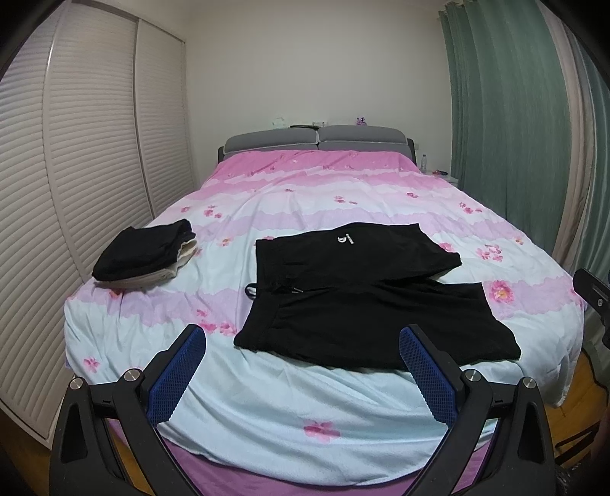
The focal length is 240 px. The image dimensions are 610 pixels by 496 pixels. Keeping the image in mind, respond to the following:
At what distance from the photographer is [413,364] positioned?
0.308 feet

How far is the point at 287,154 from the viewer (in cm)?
168.7

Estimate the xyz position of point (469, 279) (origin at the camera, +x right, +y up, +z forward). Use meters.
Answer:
(0.428, -0.051, 0.486)

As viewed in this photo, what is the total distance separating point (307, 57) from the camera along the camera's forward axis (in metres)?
1.75

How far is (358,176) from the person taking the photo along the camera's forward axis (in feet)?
4.24

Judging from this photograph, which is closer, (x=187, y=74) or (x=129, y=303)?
(x=129, y=303)

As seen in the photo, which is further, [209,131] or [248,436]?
[209,131]

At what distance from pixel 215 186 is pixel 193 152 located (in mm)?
1358

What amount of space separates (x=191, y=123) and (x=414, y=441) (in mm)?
2893

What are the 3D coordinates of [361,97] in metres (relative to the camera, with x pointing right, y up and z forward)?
(0.615, 1.658, 1.943)

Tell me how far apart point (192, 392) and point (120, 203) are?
1539 millimetres

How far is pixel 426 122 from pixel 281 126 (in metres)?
1.57

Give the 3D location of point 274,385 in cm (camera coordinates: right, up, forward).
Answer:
(-3.9, -18.3, 30.5)

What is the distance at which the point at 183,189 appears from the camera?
2148 mm

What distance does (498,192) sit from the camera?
1430mm

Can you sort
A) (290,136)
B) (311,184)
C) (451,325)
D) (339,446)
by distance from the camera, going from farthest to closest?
(290,136) → (311,184) → (451,325) → (339,446)

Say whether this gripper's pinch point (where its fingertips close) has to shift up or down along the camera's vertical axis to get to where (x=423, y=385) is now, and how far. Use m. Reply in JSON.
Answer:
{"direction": "down", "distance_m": 0.020}

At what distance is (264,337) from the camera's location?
391 mm

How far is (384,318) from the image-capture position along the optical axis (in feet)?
1.39

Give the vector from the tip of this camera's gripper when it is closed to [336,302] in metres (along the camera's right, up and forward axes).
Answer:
(0.072, -0.053, 0.338)

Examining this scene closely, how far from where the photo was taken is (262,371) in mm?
329

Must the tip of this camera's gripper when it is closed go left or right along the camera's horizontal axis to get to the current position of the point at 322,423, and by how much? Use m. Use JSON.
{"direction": "right", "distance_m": 0.028}

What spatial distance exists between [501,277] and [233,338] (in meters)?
0.67

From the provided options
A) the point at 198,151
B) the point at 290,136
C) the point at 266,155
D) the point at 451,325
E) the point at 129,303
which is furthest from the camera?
the point at 198,151

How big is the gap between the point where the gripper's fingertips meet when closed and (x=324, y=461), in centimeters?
21.5

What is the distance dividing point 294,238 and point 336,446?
21.17 inches
